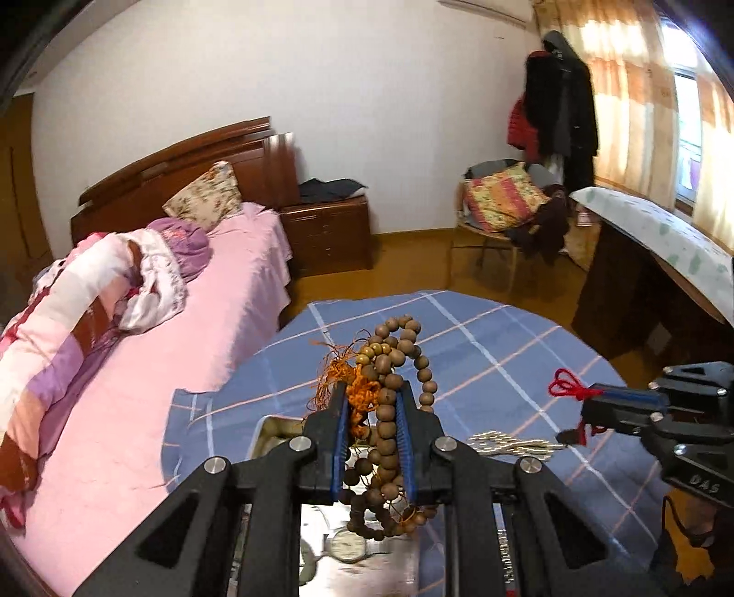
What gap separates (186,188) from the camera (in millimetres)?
1313

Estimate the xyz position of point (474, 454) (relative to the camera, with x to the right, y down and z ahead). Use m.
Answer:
(0.031, 0.041, 0.072)

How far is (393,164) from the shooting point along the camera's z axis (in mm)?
1842

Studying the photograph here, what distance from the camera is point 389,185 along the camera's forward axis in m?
1.93

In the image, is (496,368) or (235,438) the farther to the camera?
(496,368)

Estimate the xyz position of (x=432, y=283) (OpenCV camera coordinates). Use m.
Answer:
(0.377, -0.202, 1.670)

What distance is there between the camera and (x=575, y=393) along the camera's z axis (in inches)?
5.13

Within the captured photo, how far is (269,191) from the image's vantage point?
1.55 meters

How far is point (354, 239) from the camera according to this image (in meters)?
1.70

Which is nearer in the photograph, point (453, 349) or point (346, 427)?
point (346, 427)

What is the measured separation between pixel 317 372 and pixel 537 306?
1.51 meters

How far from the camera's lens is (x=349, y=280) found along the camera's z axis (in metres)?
1.73

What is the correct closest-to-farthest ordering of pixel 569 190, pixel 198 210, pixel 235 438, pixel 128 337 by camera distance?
pixel 235 438, pixel 128 337, pixel 198 210, pixel 569 190

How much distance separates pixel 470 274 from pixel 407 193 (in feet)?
2.63

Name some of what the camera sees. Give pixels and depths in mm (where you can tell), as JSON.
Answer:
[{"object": "desk", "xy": [664, 256]}, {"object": "watch", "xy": [347, 543], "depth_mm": 186}]

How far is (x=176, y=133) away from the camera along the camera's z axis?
4.316ft

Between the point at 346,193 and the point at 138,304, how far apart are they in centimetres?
134.7

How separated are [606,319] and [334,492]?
56.35 inches
